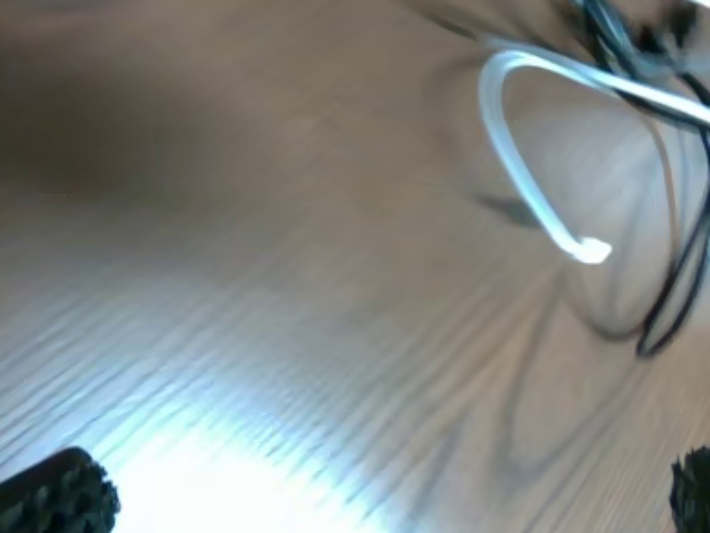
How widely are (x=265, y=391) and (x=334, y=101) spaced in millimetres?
95

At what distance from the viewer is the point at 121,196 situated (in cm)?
15.8

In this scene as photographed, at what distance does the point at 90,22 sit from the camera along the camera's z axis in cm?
15.3

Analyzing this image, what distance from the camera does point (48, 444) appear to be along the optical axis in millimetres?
149

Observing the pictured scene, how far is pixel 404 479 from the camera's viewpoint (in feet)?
0.703

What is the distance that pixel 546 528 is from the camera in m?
0.264

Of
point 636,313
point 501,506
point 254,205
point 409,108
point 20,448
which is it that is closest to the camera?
point 20,448

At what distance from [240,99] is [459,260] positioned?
0.334ft

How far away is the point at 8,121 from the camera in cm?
14.4

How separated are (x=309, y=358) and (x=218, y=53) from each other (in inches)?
3.75

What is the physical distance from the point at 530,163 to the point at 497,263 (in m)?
0.048

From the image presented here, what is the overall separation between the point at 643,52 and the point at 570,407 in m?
0.191

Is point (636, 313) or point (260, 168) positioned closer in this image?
point (260, 168)

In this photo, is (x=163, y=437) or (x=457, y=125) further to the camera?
(x=457, y=125)

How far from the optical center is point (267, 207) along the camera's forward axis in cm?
18.2

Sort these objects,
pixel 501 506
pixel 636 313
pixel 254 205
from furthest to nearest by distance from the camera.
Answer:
pixel 636 313 → pixel 501 506 → pixel 254 205

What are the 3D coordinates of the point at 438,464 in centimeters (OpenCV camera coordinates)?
(3.2, 7.6, 22.5)

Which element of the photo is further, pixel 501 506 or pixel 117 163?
pixel 501 506

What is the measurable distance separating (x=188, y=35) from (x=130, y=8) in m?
0.016

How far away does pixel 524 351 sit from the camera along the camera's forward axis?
25.3cm

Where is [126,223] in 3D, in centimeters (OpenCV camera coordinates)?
(-5.9, -1.1, 15.9)

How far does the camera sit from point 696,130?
34.2 cm

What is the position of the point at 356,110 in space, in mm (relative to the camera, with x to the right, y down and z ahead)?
(1, -52, 200)
